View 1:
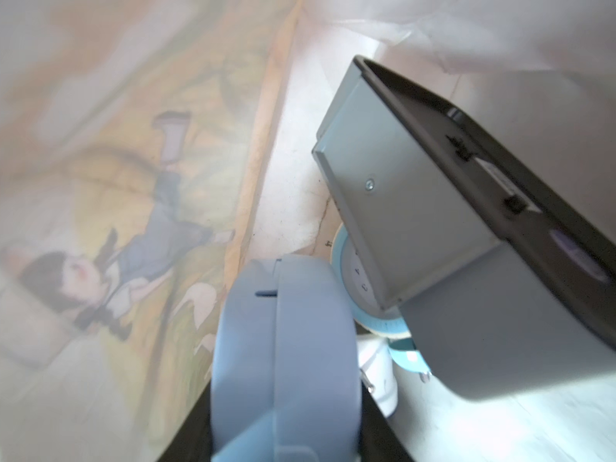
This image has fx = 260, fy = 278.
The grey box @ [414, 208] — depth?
9.5 cm
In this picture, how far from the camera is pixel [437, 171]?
8.9 cm
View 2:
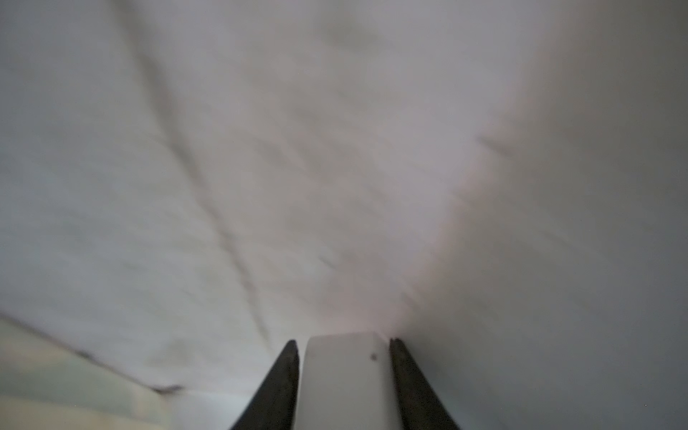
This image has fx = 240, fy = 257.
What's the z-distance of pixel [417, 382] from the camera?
7.1 cm
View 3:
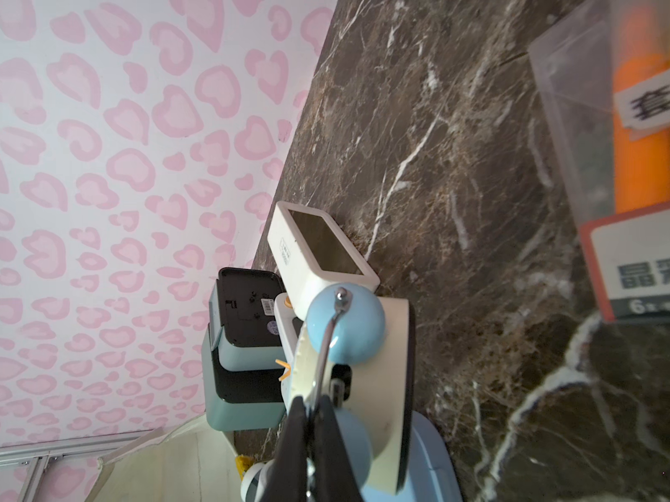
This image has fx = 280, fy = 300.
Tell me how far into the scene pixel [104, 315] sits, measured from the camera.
57.2 cm
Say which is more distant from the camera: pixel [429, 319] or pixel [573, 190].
pixel [429, 319]
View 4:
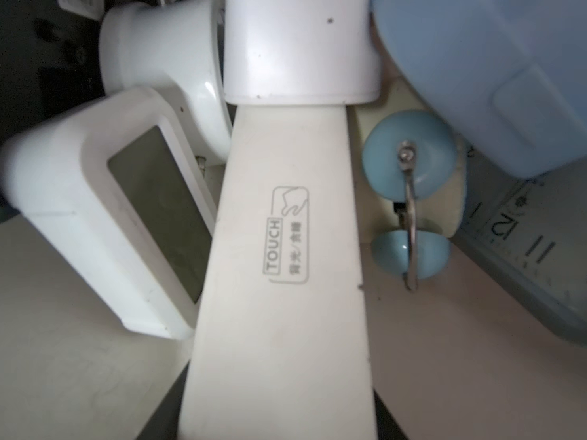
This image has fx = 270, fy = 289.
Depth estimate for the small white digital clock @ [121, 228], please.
7.1 cm
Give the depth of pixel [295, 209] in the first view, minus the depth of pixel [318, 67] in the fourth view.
14.8 cm
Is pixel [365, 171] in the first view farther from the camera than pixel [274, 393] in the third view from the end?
yes
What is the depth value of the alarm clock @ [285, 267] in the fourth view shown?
7.6 cm
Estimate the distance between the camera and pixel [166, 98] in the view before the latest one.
42.2 cm
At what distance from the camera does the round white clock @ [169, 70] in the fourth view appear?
9.3 cm
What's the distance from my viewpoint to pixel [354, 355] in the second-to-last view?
9.8 cm
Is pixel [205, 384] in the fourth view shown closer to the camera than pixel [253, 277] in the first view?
yes
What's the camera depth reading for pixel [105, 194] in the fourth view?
6.7 cm
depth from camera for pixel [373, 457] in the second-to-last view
9.5 cm
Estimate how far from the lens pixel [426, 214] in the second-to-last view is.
22.9 cm
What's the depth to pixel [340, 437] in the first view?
6.7 cm
